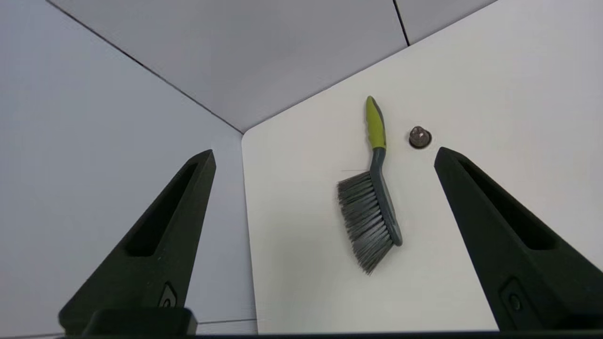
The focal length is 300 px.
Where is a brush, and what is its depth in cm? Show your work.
Location: (375, 188)
Opposite edges: (337, 190), (385, 182)
Apparent size = √((385 - 337)² + (190 - 182)²) = 49 px
Real size ≈ 8.3 cm
Distance from the camera = focal length × real size / apparent size = 300 × 8.3 / 49 = 50.8 cm
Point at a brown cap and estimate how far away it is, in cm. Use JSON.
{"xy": [419, 137], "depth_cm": 47.4}
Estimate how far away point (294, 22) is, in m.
0.504
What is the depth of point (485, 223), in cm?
8.9
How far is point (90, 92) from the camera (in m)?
0.433
